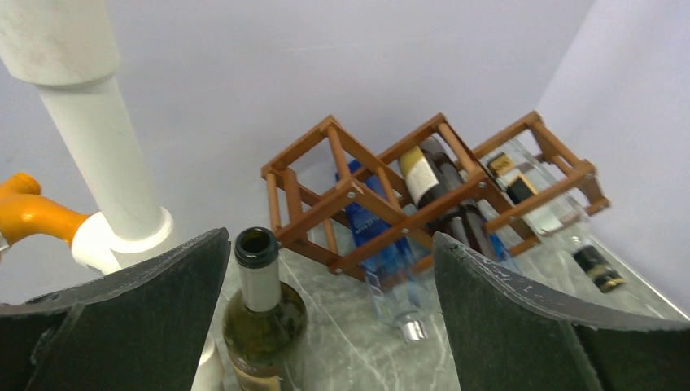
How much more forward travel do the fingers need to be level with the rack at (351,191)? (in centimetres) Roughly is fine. about 15 centimetres
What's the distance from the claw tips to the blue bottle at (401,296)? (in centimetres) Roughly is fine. about 33 centimetres
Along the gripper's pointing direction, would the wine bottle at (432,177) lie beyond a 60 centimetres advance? no
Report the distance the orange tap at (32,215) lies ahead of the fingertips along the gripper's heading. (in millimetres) about 41 millimetres
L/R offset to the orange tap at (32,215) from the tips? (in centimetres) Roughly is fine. 18 centimetres to the left
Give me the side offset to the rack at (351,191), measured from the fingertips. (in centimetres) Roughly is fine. 1 centimetre to the right
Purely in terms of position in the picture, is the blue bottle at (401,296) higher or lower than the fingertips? lower
